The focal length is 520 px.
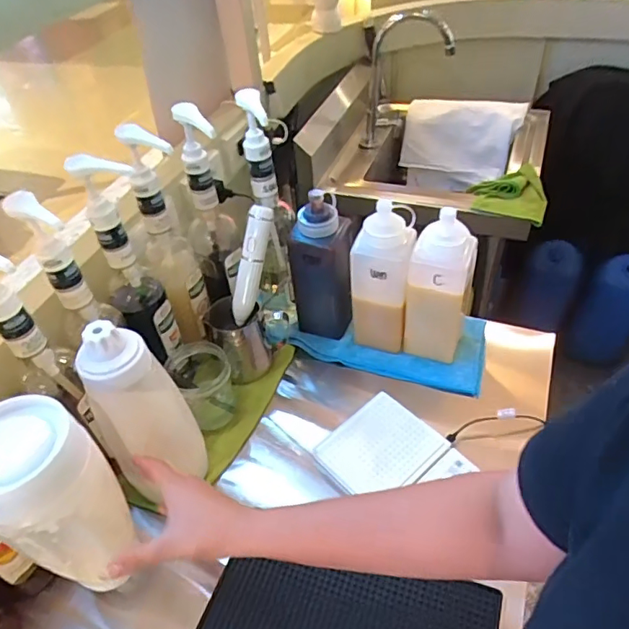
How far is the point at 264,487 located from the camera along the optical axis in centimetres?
106.1

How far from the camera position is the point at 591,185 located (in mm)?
1443

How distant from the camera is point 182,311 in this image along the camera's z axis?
0.757 m

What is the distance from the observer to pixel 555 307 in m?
1.529

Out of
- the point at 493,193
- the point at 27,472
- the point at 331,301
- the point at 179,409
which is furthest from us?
the point at 493,193

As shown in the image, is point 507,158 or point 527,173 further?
point 507,158

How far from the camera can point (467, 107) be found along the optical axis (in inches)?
52.24

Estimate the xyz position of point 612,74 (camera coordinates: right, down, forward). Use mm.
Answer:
(746, -601, 1304)

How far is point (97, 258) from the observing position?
0.622m

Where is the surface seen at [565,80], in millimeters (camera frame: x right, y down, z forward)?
(698, -649, 1445)

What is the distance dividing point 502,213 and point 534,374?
3.563ft

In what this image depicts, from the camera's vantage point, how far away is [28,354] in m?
0.528

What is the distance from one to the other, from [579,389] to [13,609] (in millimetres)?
1536

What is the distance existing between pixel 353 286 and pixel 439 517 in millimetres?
389

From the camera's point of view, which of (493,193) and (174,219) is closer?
(174,219)

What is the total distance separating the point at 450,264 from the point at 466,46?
1.183 meters

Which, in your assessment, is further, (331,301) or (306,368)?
(306,368)

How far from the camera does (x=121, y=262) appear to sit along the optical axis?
626mm

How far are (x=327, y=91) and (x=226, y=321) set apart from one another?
874 millimetres

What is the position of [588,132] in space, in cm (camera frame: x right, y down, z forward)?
(72.8, -48.2, 137.6)

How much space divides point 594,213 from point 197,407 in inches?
51.00

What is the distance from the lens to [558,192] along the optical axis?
4.797 ft

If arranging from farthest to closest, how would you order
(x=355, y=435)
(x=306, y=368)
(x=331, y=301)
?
(x=306, y=368), (x=331, y=301), (x=355, y=435)
